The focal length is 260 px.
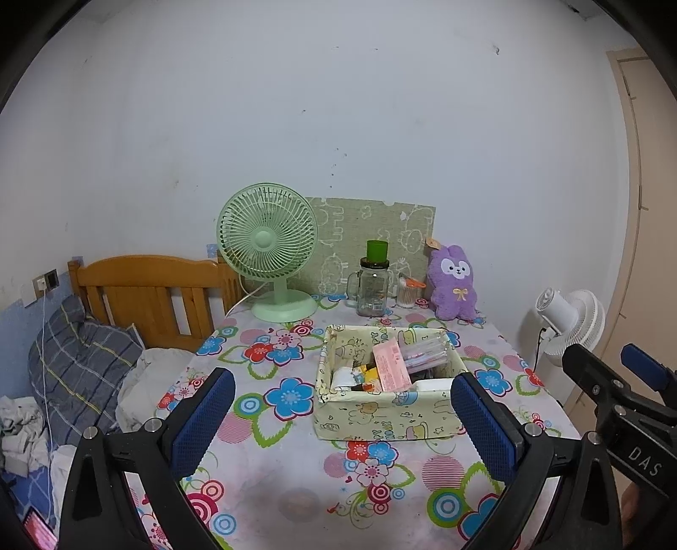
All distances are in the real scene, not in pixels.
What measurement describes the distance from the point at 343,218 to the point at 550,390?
1.38 m

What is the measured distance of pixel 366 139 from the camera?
0.61 m

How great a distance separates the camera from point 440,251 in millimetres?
690

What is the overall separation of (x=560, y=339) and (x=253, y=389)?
904mm

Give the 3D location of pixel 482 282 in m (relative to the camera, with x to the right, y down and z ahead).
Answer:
(0.458, -0.044, 0.763)

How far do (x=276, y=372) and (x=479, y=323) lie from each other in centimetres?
52.0

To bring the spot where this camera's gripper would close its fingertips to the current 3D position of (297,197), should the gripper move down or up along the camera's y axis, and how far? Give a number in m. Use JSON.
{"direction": "up", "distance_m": 0.226}

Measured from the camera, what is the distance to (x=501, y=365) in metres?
0.46

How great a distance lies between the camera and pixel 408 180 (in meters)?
0.65

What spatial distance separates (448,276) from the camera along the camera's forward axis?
64.6 centimetres

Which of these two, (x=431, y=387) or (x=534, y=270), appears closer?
(x=431, y=387)

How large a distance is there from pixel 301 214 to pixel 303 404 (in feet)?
1.14

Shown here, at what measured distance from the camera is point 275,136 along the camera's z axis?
60.1 cm

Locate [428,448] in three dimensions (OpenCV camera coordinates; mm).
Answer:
(116, 204, 293)

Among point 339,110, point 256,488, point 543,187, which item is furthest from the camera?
point 543,187

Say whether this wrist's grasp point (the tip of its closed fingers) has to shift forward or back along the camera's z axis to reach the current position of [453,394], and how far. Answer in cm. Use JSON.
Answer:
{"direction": "back", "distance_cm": 2.6}

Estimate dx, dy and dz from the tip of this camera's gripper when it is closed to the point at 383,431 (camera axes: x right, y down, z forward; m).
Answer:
(0.052, 0.136, 0.163)

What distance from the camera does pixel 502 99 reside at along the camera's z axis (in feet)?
1.73

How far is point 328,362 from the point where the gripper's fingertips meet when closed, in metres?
0.22

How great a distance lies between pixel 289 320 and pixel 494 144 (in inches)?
30.83

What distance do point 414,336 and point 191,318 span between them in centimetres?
73.0

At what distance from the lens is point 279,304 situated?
650 mm

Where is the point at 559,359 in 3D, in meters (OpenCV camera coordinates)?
(0.714, 0.210, 0.615)

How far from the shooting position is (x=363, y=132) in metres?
0.60

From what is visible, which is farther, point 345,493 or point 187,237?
point 187,237

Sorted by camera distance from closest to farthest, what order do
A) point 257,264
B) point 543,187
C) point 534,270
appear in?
1. point 257,264
2. point 543,187
3. point 534,270
